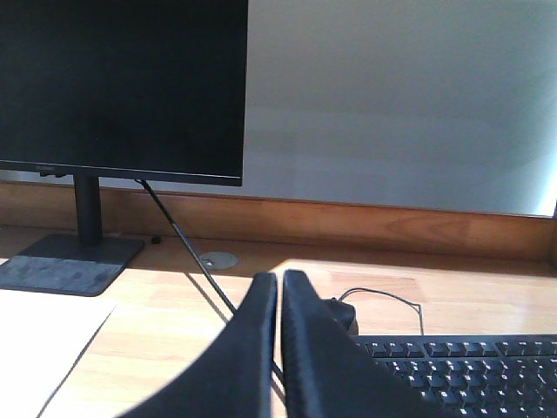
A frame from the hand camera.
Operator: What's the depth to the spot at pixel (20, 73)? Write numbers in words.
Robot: Fifty-six centimetres
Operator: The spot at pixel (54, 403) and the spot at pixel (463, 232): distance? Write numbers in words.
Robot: Sixty-six centimetres
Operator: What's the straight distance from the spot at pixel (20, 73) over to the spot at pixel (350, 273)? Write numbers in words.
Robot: Fifty-four centimetres
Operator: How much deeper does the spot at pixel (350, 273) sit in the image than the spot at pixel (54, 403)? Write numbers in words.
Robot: Twenty-nine centimetres
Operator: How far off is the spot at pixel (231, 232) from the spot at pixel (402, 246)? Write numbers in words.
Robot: Thirty-one centimetres
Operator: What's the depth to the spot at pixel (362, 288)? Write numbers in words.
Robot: Sixty-five centimetres
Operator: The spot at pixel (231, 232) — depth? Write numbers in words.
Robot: Seventy-nine centimetres
